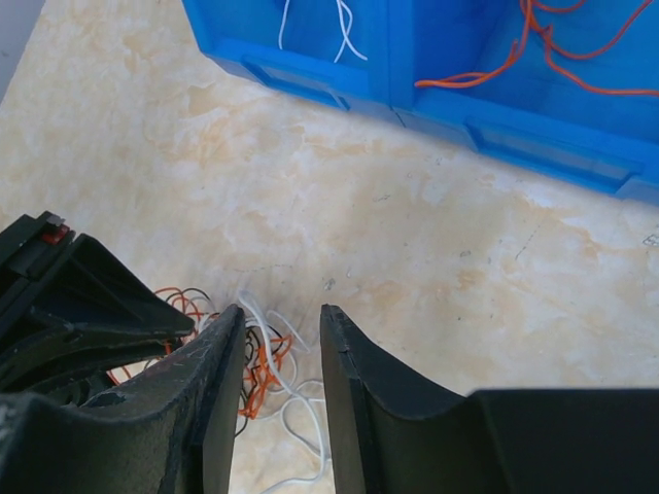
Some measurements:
Operator: Pixel <218, 215>: less than 50cm from camera? (Y/N)
Robot: Y.
Operator: Pixel <55, 318>: less than 10cm from camera? (Y/N)
Robot: N.
Operator: Pixel <638, 43>: less than 14cm from camera? (Y/N)
Robot: N.
Operator: Pixel <644, 224>: less than 10cm from camera? (Y/N)
Robot: N.
